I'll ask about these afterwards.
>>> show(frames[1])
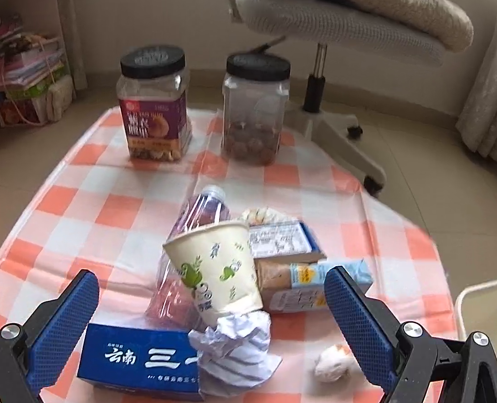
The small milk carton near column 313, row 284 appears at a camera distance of 25.0 centimetres.
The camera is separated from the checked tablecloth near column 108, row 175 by 39.9 centimetres.
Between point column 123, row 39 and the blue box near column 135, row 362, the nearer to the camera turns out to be the blue box near column 135, row 362.
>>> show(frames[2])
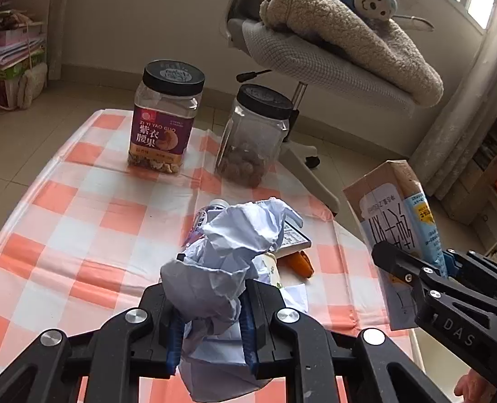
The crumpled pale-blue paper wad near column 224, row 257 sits 9.1 centimetres from the camera.
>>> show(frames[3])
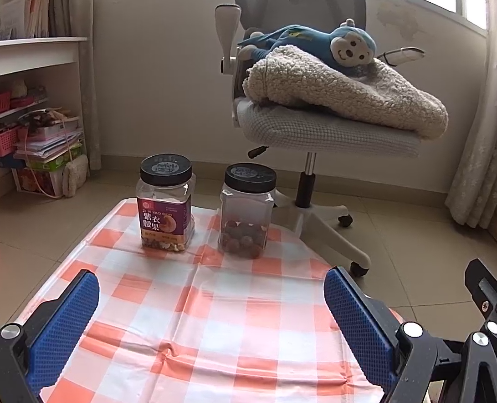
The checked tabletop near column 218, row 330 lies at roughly 38.1 centimetres from the camera.
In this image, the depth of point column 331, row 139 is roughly 54.2 centimetres.
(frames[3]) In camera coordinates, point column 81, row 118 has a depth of 118.0 centimetres.
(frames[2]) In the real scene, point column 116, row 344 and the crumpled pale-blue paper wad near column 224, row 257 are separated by 4.4 centimetres, point to point.
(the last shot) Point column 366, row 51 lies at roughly 54.6 centimetres from the camera.
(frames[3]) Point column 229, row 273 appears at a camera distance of 48.9 centimetres.
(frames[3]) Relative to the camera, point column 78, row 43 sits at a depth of 99.7 centimetres.
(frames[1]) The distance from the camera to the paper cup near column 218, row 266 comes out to 22.4 centimetres.
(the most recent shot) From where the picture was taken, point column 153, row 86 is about 121.3 centimetres away.
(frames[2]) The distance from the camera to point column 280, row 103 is 43.1 centimetres.
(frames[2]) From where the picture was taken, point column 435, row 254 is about 15.7 centimetres away.
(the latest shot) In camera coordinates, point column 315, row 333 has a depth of 39.3 centimetres.
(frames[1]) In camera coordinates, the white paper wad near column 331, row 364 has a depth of 21.9 centimetres.
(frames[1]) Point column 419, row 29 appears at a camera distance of 41.3 centimetres.
